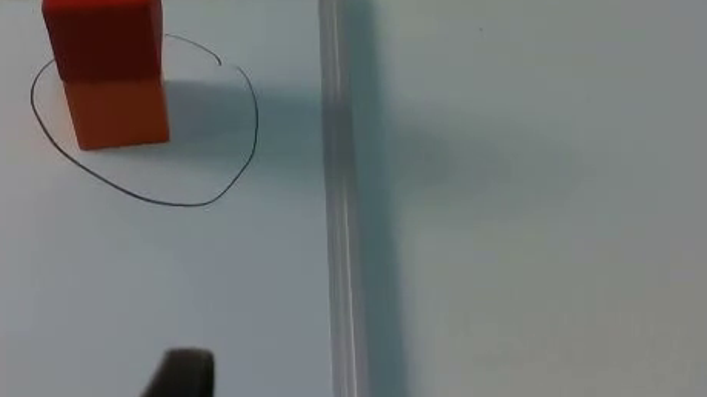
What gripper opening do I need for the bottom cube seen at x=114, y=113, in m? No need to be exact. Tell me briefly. Edge to edge, the bottom cube seen at x=114, y=113 spans 0.05 meters.
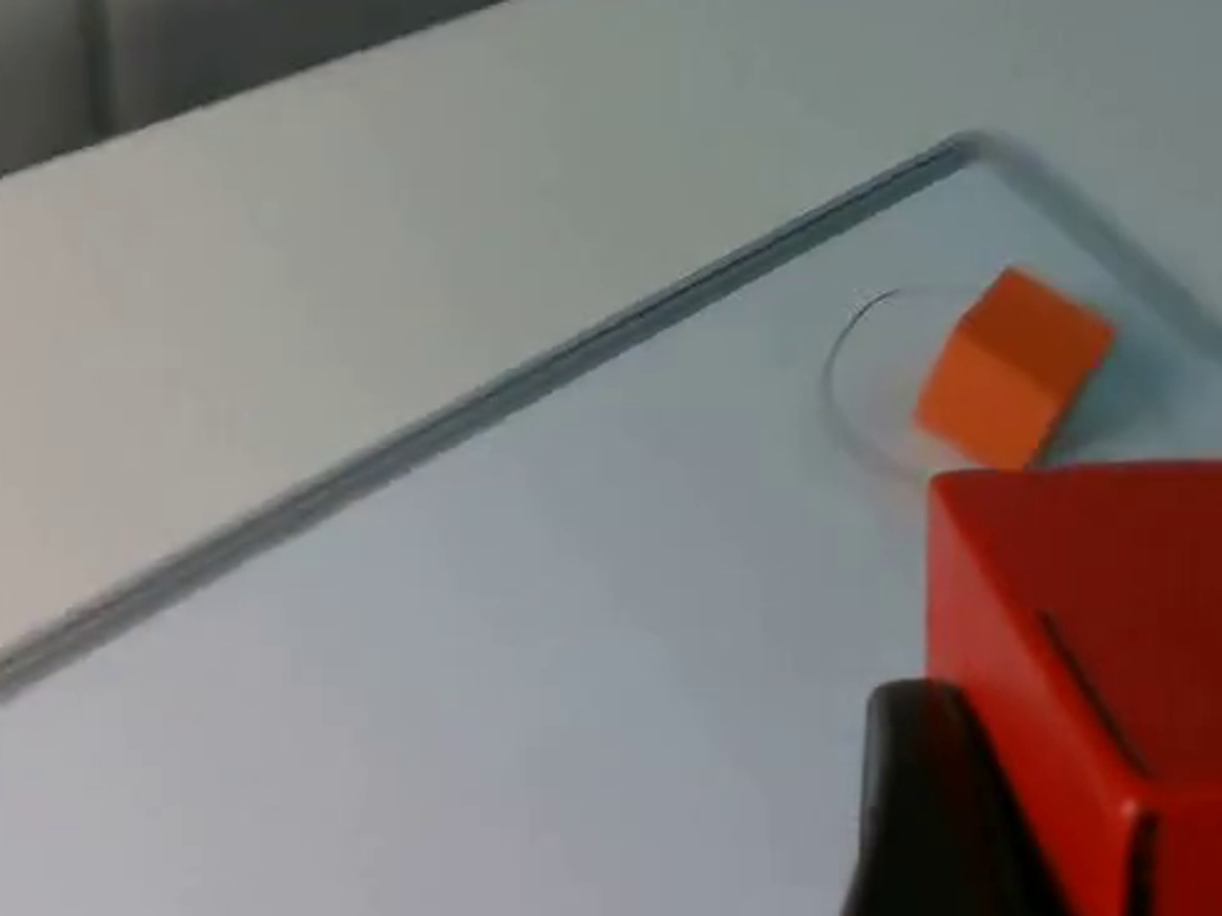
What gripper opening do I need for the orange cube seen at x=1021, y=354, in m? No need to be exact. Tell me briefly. Edge to edge, the orange cube seen at x=1021, y=354 spans 0.05 meters.
